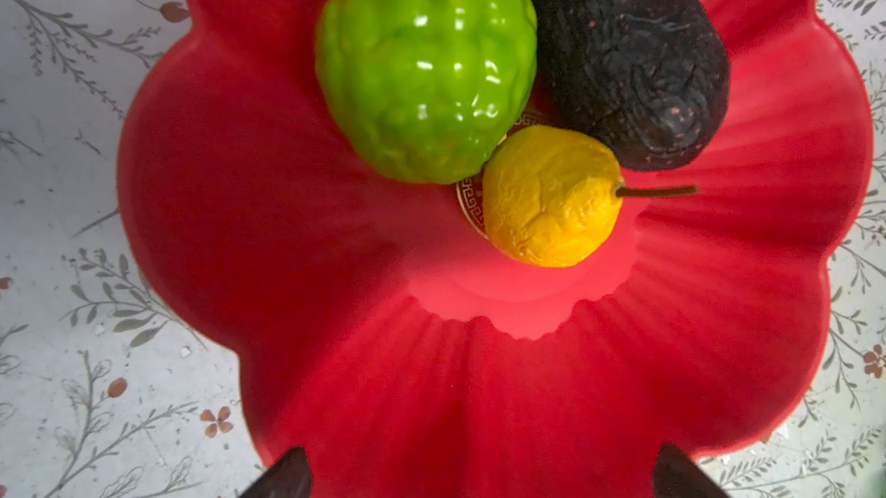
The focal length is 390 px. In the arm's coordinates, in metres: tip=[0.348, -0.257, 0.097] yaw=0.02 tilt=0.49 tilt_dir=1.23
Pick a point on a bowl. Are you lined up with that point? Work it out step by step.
Bowl: at (346, 379)
Going straight down, the gripper lands at: (445, 376)
Error right in the image ≈ -0.038 m
Error up in the image ≈ 0.005 m
Image right, in the arm's axes = (cos(yaw), sin(yaw)) = (cos(0.02), sin(0.02)) = (1.000, 0.020)
Image up, in the arm's axes = (-sin(yaw), cos(yaw)) = (-0.020, 1.000)
Move = error right · image right + error up · image up = -0.038 · (1.000, 0.020) + 0.005 · (-0.020, 1.000) = (-0.038, 0.004) m
Goal = tip + move = (0.348, -0.257) + (-0.038, 0.004) = (0.310, -0.253) m
Distance to move = √((-0.038)² + 0.004²) = 0.038 m
Lined up (within 0.02 m)? 0.038 ≥ 0.02, so no
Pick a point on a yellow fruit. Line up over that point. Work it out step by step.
Yellow fruit: at (551, 198)
Going straight down, the gripper lands at: (445, 376)
Error right in the image ≈ 0.030 m
Error up in the image ≈ 0.065 m
Image right, in the arm's axes = (cos(yaw), sin(yaw)) = (cos(0.02), sin(0.02)) = (1.000, 0.020)
Image up, in the arm's axes = (-sin(yaw), cos(yaw)) = (-0.020, 1.000)
Move = error right · image right + error up · image up = 0.030 · (1.000, 0.020) + 0.065 · (-0.020, 1.000) = (0.029, 0.066) m
Goal = tip + move = (0.348, -0.257) + (0.029, 0.066) = (0.377, -0.191) m
Distance to move = √(0.029² + 0.066²) = 0.072 m
Already lined up (within 0.02 m)? 0.072 ≥ 0.02, so no
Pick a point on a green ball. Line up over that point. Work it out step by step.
Green ball: at (426, 46)
Going straight down, the gripper lands at: (445, 376)
Error right in the image ≈ -0.011 m
Error up in the image ≈ 0.098 m
Image right, in the arm's axes = (cos(yaw), sin(yaw)) = (cos(0.02), sin(0.02)) = (1.000, 0.020)
Image up, in the arm's axes = (-sin(yaw), cos(yaw)) = (-0.020, 1.000)
Move = error right · image right + error up · image up = -0.011 · (1.000, 0.020) + 0.098 · (-0.020, 1.000) = (-0.013, 0.098) m
Goal = tip + move = (0.348, -0.257) + (-0.013, 0.098) = (0.335, -0.159) m
Distance to move = √((-0.013)² + 0.098²) = 0.099 m
Already lined up (within 0.02 m)? 0.099 ≥ 0.02, so no
